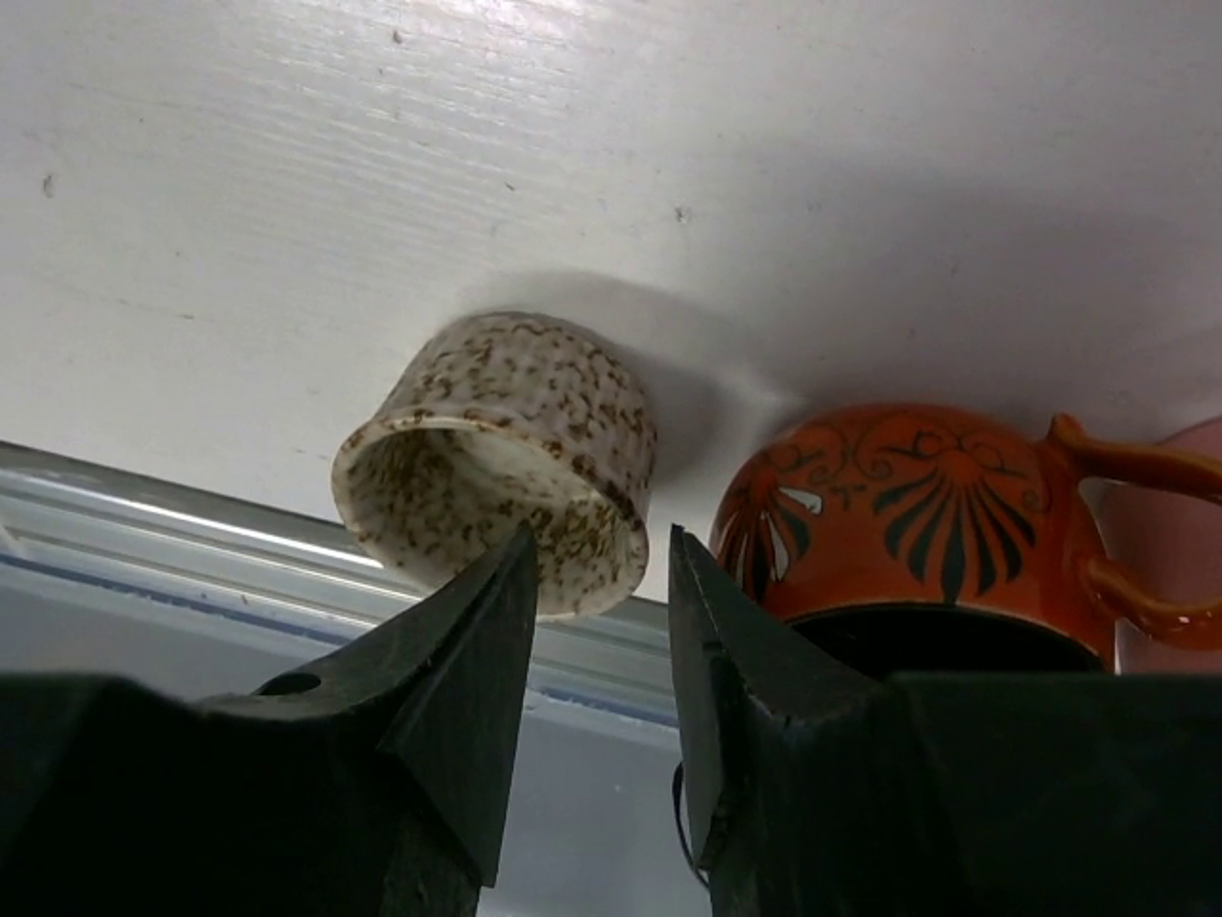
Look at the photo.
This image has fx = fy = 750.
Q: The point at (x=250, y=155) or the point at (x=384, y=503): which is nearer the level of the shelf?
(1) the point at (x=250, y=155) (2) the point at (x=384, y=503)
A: (1) the point at (x=250, y=155)
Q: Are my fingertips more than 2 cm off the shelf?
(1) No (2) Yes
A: (2) Yes
